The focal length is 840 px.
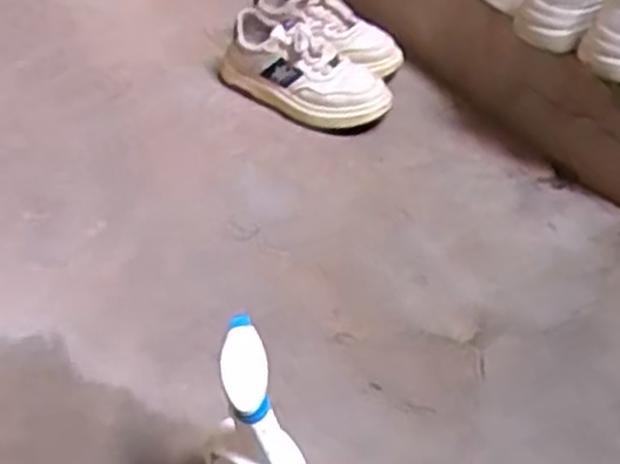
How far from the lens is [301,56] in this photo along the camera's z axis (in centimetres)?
118.9

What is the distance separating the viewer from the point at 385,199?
44.49 inches

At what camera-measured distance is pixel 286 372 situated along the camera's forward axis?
0.947 meters

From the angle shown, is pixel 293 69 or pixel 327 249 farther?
pixel 293 69

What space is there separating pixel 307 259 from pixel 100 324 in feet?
0.853

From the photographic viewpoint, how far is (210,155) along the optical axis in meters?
1.159

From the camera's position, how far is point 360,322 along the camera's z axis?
1.004m

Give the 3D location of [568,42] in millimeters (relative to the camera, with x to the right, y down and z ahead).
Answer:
(332, -243, 1060)

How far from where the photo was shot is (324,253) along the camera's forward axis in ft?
3.492

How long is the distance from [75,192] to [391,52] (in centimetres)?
51.8

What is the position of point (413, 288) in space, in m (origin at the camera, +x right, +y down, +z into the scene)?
(0.127, 0.069, 1.032)

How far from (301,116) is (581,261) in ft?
1.474

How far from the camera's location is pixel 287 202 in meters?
1.118

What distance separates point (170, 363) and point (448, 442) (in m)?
0.321

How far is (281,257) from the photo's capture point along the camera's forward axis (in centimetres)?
105.6

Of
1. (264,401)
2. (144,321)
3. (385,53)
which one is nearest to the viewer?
(264,401)

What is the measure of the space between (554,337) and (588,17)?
40.2 centimetres

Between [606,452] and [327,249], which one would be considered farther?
[327,249]

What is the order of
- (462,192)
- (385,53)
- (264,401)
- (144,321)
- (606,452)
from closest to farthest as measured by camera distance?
(264,401) < (606,452) < (144,321) < (462,192) < (385,53)

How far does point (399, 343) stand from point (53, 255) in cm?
44.3

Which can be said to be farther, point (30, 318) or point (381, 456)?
point (30, 318)

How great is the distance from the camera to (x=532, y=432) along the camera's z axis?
880 millimetres

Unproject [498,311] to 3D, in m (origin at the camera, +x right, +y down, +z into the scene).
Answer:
(0.223, 0.095, 0.996)
